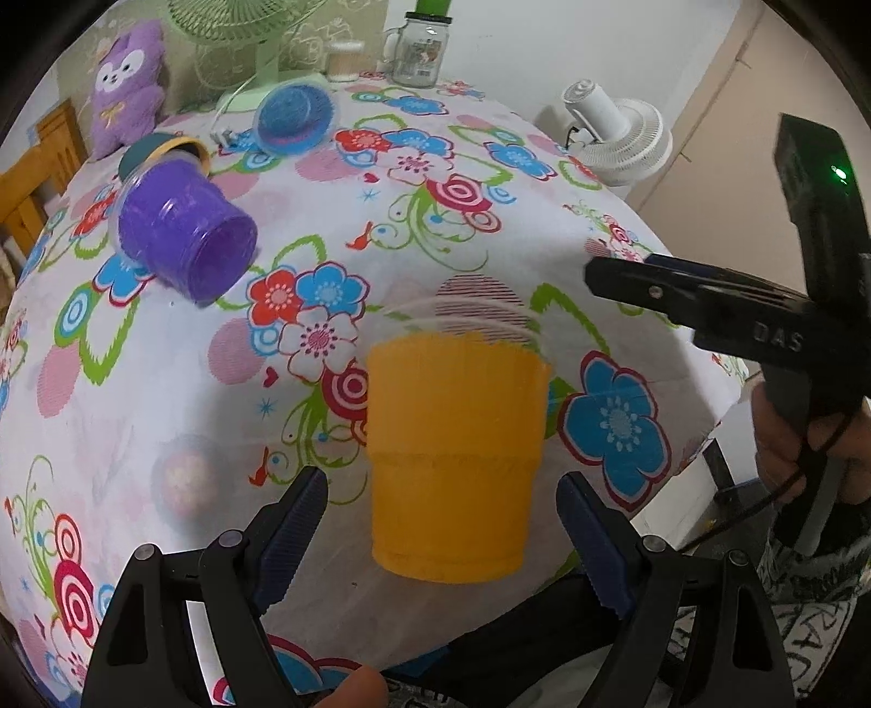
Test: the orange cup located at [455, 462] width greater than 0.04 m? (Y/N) Y
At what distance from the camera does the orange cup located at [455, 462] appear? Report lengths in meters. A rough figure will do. about 0.09 m
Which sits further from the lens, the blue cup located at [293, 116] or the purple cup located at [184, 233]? the blue cup
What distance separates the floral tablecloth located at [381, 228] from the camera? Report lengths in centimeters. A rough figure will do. about 20 cm
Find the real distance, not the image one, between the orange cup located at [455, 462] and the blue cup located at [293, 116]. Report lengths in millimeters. about 354 mm
